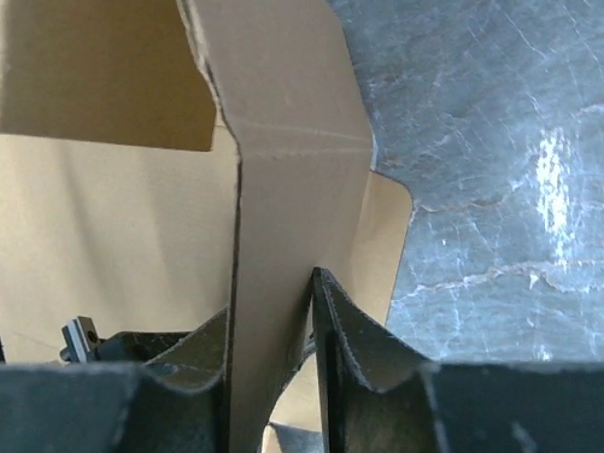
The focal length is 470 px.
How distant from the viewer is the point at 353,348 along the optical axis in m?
0.086

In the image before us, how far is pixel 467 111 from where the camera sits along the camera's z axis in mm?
215

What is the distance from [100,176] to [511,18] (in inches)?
9.73

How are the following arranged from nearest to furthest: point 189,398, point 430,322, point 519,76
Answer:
point 189,398 → point 519,76 → point 430,322

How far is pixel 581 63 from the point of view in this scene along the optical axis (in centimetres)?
19.4

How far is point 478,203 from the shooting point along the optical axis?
0.223 metres

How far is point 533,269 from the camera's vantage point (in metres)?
0.221

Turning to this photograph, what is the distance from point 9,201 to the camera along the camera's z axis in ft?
1.113

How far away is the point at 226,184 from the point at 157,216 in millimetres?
55

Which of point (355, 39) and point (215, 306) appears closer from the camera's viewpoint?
point (355, 39)

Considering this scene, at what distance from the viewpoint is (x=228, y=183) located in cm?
26.3

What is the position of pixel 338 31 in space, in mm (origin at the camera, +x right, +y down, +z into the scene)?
(17, -89, 214)

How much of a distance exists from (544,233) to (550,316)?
4.1 cm

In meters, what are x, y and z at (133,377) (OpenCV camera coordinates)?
(-0.013, 0.012, 0.036)

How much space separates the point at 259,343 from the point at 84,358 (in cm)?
12.8

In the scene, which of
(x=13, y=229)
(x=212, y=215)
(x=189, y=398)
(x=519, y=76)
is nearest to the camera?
(x=189, y=398)

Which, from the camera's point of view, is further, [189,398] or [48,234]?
[48,234]

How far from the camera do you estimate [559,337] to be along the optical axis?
0.224 metres

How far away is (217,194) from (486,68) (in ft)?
0.499

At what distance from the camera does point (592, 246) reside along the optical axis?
210 mm

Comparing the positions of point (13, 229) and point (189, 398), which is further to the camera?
point (13, 229)

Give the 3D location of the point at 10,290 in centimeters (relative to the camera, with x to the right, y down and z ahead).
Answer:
(-22.7, 5.0, 36.2)

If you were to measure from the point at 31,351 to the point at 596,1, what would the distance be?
427mm
